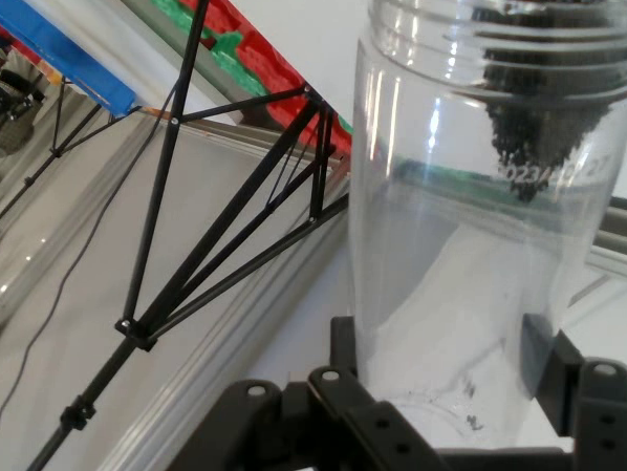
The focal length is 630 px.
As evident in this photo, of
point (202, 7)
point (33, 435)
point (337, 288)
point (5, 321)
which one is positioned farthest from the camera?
point (5, 321)

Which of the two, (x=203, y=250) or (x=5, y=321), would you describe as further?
(x=5, y=321)

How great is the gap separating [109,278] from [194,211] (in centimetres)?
39.3

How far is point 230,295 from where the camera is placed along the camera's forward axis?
48.83 inches

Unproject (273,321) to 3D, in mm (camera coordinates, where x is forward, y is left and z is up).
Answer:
(1145, 73, -156)

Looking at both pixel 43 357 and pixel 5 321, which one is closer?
pixel 43 357

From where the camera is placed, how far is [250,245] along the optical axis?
4.550ft

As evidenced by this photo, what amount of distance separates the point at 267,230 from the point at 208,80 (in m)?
0.336

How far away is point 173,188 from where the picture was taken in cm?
209.3

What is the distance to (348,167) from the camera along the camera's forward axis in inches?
45.97

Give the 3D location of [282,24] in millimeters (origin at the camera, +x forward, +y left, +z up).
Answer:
(674, 33, 223)

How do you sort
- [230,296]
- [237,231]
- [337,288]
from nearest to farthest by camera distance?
[337,288], [230,296], [237,231]

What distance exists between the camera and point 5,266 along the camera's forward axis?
2982 mm

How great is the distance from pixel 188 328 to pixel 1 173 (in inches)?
159.88

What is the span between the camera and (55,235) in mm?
2744

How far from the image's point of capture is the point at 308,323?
1089 mm

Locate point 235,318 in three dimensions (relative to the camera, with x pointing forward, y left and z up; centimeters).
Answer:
(114.3, 14.0, -14.9)

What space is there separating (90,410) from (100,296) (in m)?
1.149

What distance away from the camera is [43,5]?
5.538 ft

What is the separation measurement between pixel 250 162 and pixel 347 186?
2.244ft

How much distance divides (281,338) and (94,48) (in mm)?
1106

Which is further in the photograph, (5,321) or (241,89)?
(5,321)

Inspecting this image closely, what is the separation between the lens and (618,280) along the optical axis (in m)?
0.705
